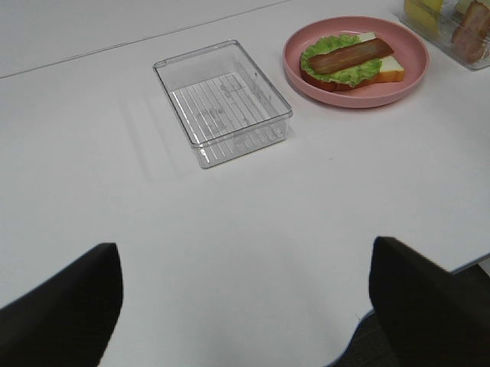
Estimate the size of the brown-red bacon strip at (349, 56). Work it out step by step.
Actual size ≈ 12.4 cm
Opposite edges: (312, 67), (388, 45)
Size in pixels = √((388 − 312)² + (67 − 45)²) = 79 px
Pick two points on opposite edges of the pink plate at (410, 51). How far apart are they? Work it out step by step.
Actual size ≈ 20.5 cm
Opposite edges: (283, 61), (428, 61)
Size in pixels = 428 − 283 = 145 px
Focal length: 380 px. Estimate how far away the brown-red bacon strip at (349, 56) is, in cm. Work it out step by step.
Depth = focal length × actual size ÷ size in pixels = 380 × 12.4 ÷ 79 = 59.6 cm
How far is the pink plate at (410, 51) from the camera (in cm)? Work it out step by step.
Depth = focal length × actual size ÷ size in pixels = 380 × 20.5 ÷ 145 = 53.7 cm
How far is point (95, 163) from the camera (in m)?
0.495
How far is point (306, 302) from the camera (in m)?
0.359
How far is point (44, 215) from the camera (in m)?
0.445
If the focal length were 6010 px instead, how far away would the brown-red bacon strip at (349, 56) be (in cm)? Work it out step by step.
Depth = focal length × actual size ÷ size in pixels = 6010 × 12.4 ÷ 79 = 943.3 cm
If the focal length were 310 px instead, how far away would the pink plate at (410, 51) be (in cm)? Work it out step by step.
Depth = focal length × actual size ÷ size in pixels = 310 × 20.5 ÷ 145 = 43.8 cm
